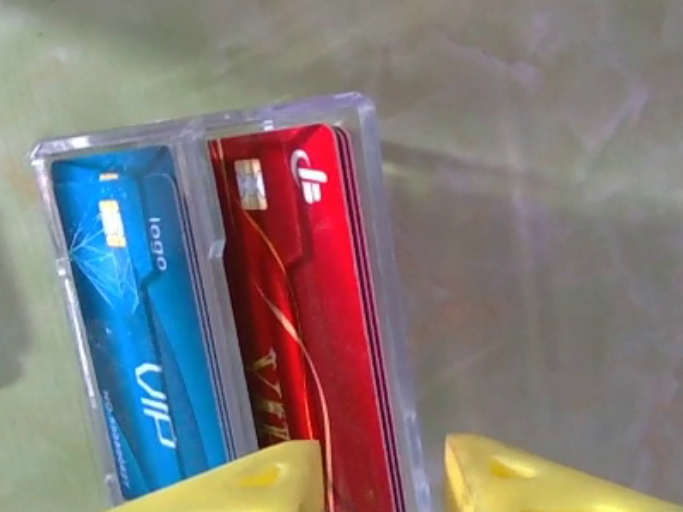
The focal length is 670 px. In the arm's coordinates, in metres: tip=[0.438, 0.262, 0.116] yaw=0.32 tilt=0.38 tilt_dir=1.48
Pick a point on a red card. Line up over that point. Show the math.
Red card: pixel (308, 311)
Going straight down, the gripper lands at: (351, 376)
Error right in the picture ≈ -0.008 m
Error up in the picture ≈ 0.012 m
Picture right, in the arm's axes = (cos(yaw), sin(yaw)) = (cos(0.32), sin(0.32)) = (0.949, 0.315)
Picture up, in the arm's axes = (-sin(yaw), cos(yaw)) = (-0.315, 0.949)
Move = error right × picture right + error up × picture up = -0.008 × (0.949, 0.315) + 0.012 × (-0.315, 0.949) = (-0.011, 0.009) m
Goal = tip + move = (0.438, 0.262) + (-0.011, 0.009) = (0.427, 0.271) m
Length of the move = √((-0.011)² + 0.009²) = 0.014 m
Already lined up (within 0.02 m)? 0.014 < 0.02, so yes
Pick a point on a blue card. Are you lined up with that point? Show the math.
Blue card: pixel (136, 329)
Going straight down, the gripper lands at: (351, 376)
Error right in the picture ≈ -0.047 m
Error up in the picture ≈ 0.005 m
Picture right, in the arm's axes = (cos(yaw), sin(yaw)) = (cos(0.32), sin(0.32)) = (0.949, 0.315)
Picture up, in the arm's axes = (-sin(yaw), cos(yaw)) = (-0.315, 0.949)
Move = error right × picture right + error up × picture up = -0.047 × (0.949, 0.315) + 0.005 × (-0.315, 0.949) = (-0.046, -0.010) m
Goal = tip + move = (0.438, 0.262) + (-0.046, -0.010) = (0.392, 0.252) m
Length of the move = √((-0.046)² + (-0.010)²) = 0.047 m
Lined up (within 0.02 m)? 0.047 ≥ 0.02, so no
